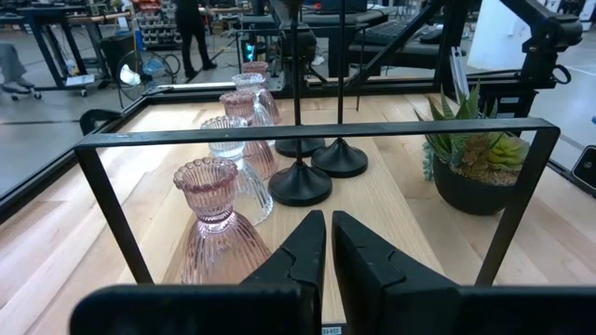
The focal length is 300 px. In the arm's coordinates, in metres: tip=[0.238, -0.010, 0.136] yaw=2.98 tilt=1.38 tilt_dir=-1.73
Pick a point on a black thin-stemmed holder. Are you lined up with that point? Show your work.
Black thin-stemmed holder: pixel (301, 185)
Where the gripper would land, going straight down: below the image
Offset right in the image: about -0.014 m
Offset up in the image: about 0.226 m
Image right, in the arm's axes = (cos(yaw), sin(yaw)) = (cos(2.98), sin(2.98)) = (-0.987, 0.161)
Image up, in the arm's axes = (-sin(yaw), cos(yaw)) = (-0.161, -0.987)
Move = offset right * image right + offset up * image up = -0.014 * (-0.987, 0.161) + 0.226 * (-0.161, -0.987) = (-0.023, -0.225) m
New position = tip + move = (0.238, -0.010) + (-0.023, -0.225) = (0.215, -0.235) m
Length of the move = sqrt((-0.023)^2 + (-0.225)^2) = 0.226 m
Lined up (within 0.02 m)? 0.226 >= 0.02, so no
